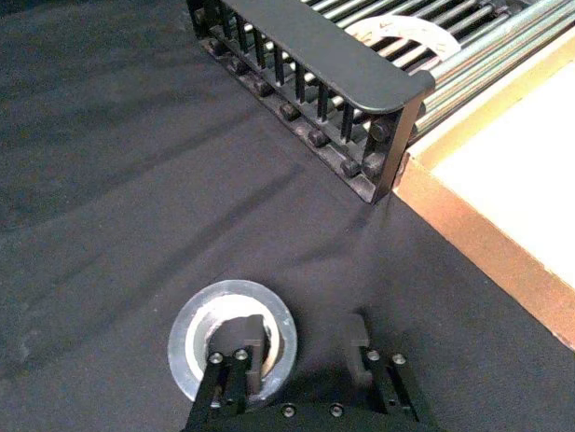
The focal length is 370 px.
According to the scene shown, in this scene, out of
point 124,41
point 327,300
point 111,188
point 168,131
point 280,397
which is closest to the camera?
point 280,397

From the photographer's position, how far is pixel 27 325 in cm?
20.2

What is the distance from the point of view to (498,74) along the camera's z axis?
0.691 ft

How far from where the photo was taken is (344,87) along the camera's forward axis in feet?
0.507

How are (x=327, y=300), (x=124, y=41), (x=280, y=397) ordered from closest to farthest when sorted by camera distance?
1. (x=280, y=397)
2. (x=327, y=300)
3. (x=124, y=41)

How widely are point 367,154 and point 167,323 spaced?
5.60 inches

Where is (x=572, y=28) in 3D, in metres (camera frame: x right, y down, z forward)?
(0.182, -0.119, 0.230)

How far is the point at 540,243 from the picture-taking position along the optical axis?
0.204 meters

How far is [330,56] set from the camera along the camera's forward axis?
0.165 meters

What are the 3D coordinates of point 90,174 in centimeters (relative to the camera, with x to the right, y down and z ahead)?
(-13.5, -2.9, 25.2)

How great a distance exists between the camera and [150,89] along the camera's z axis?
0.957 ft

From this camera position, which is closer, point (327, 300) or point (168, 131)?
point (327, 300)

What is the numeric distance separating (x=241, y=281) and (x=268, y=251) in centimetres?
3.4

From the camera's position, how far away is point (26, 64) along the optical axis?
1.045ft

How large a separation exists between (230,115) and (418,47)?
15.4cm

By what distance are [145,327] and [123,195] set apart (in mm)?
91

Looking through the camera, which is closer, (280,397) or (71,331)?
(280,397)

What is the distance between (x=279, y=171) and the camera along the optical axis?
242mm

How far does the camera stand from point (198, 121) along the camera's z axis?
0.885 ft

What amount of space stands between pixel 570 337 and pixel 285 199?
0.165 m

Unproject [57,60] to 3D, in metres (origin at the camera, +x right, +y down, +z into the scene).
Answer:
(-0.200, -0.135, 0.319)

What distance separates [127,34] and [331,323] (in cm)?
30.9

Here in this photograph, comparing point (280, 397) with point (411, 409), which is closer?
point (411, 409)
